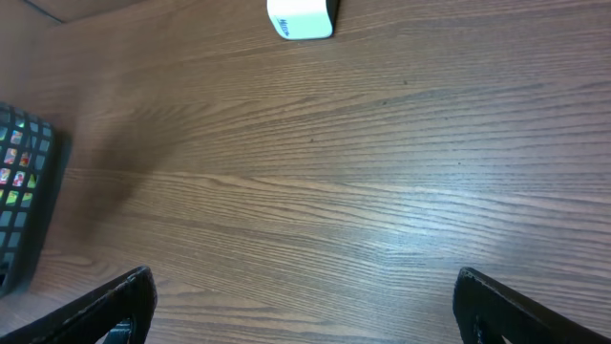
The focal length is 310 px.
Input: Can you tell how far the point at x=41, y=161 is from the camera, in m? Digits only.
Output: 0.586
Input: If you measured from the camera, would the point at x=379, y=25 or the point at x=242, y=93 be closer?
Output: point at x=379, y=25
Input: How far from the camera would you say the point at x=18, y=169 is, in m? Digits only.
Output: 0.550
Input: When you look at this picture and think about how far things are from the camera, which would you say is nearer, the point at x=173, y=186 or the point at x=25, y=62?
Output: point at x=173, y=186
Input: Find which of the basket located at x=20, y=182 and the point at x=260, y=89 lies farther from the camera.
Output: basket located at x=20, y=182
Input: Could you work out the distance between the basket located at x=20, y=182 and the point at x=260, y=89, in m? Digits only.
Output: 0.474
